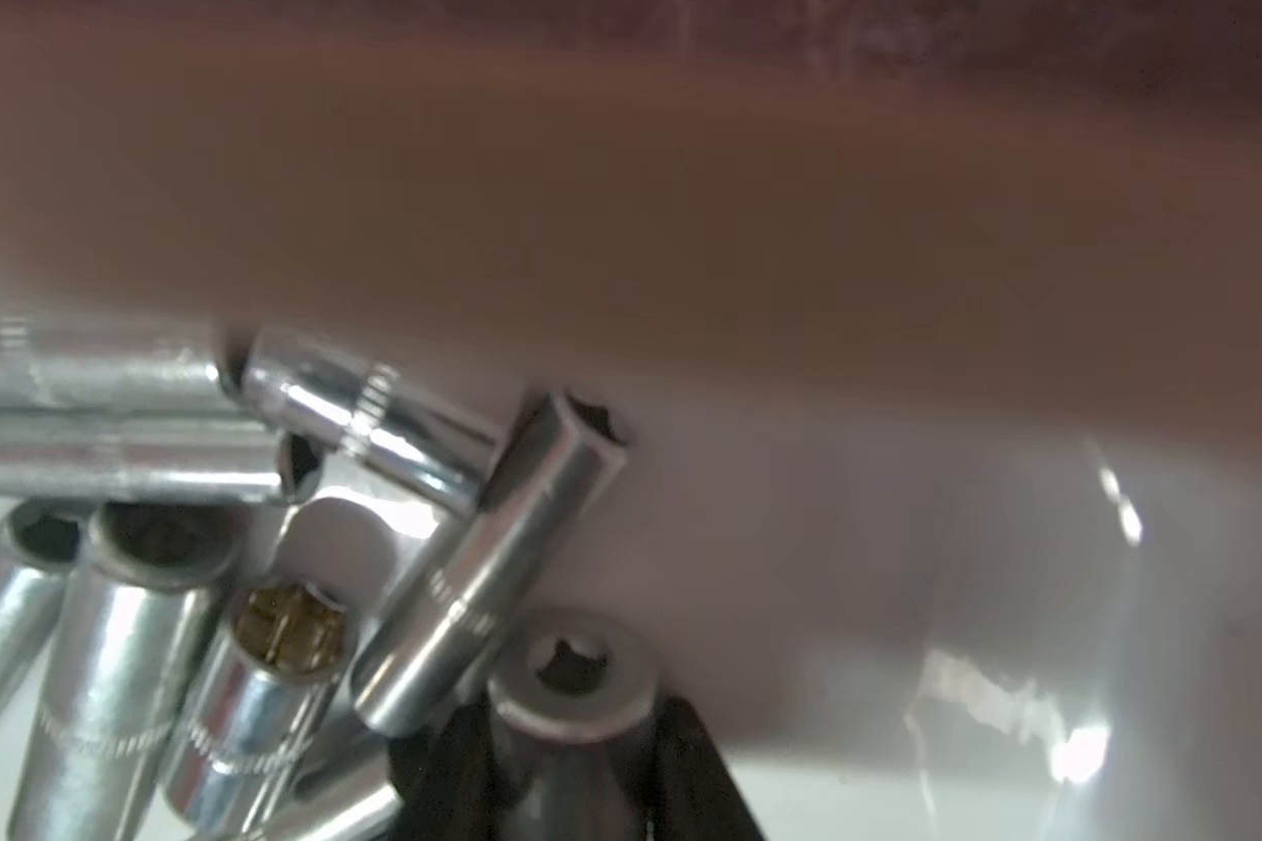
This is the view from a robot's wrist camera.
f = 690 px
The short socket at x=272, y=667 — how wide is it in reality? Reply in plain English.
About 17 mm across.
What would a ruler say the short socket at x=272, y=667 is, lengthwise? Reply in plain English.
Approximately 36 mm.
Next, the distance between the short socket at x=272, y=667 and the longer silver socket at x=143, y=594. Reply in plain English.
Somewhere around 19 mm.
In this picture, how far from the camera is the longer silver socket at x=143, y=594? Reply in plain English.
Looks like 80 mm.
